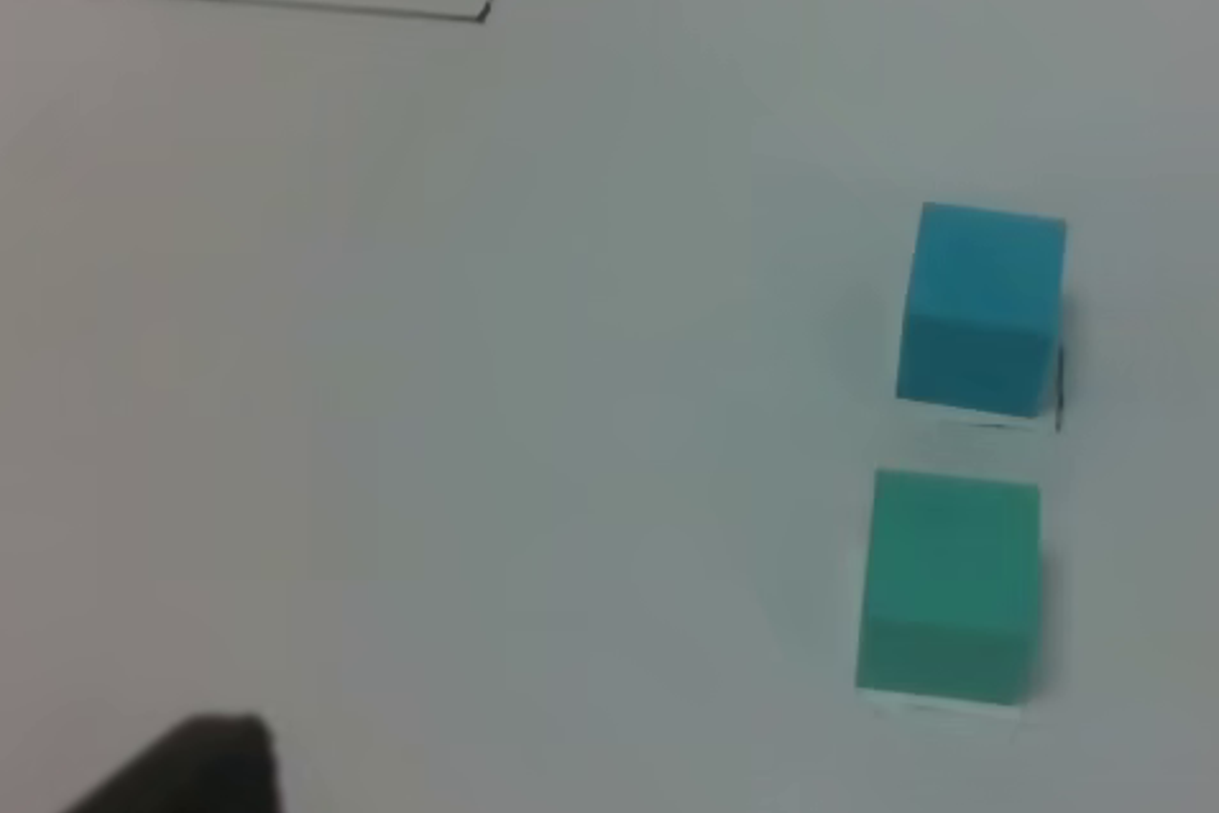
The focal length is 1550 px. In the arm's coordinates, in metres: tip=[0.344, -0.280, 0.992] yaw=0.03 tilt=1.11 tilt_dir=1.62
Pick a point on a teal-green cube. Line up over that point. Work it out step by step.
Teal-green cube: at (954, 586)
Going straight down, the gripper lands: below the picture
Error right in the picture: about 0.043 m
Error up in the picture: about 0.143 m
Picture right, in the arm's axes = (cos(yaw), sin(yaw)) = (cos(0.03), sin(0.03)) = (1.000, 0.030)
Picture up, in the arm's axes = (-sin(yaw), cos(yaw)) = (-0.030, 1.000)
Move = error right * picture right + error up * picture up = 0.043 * (1.000, 0.030) + 0.143 * (-0.030, 1.000) = (0.039, 0.144) m
Target = tip + move = (0.344, -0.280) + (0.039, 0.144) = (0.383, -0.136) m
Distance to move = sqrt(0.039^2 + 0.144^2) = 0.149 m
Lined up already (within 0.02 m)? 0.149 >= 0.02, so no
